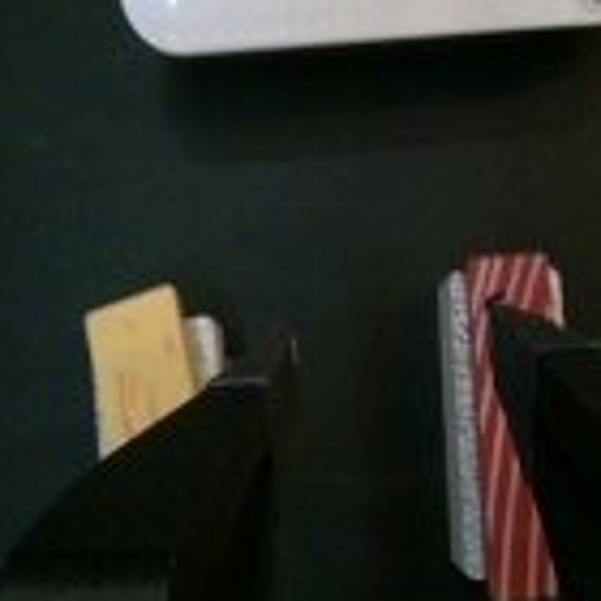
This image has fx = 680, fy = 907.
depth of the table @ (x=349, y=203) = 220mm
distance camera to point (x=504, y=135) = 220mm
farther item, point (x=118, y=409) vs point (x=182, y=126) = point (x=182, y=126)
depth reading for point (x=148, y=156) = 224mm
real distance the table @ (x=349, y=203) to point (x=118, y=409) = 85mm
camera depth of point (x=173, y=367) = 192mm
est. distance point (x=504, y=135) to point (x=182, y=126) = 107mm
